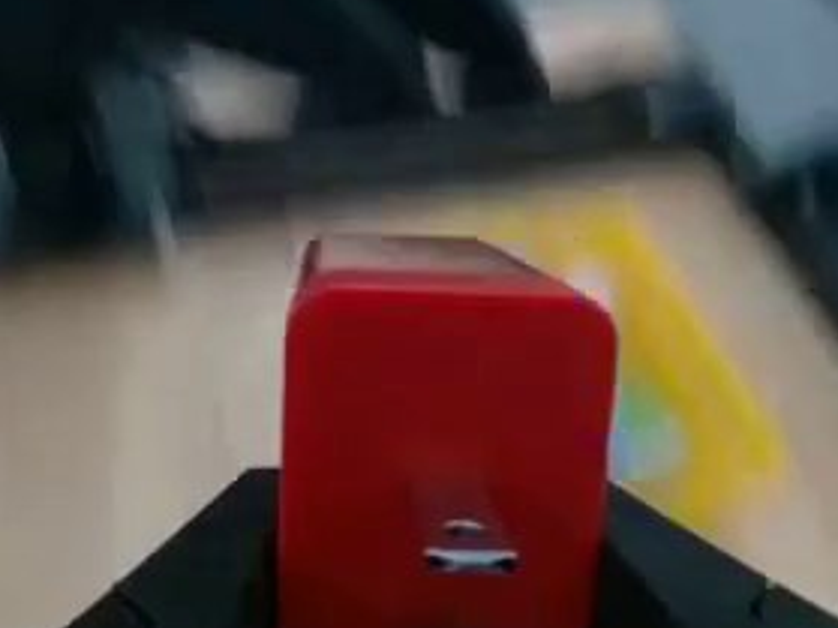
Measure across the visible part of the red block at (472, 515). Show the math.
Real span ≈ 2.7 cm
Endpoints: (282, 508), (601, 521)
Apparent span = √((601 − 282)² + (521 − 508)²) = 319 px
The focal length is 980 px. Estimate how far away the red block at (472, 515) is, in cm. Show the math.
Depth = focal length × real span ÷ apparent span = 980 × 2.7 ÷ 319 = 8.3 cm
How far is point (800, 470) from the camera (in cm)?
40.1
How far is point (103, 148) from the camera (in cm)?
51.6
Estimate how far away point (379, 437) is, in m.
0.080
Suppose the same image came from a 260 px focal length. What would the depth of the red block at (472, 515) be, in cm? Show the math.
Depth = focal length × real span ÷ apparent span = 260 × 2.7 ÷ 319 = 2.2 cm
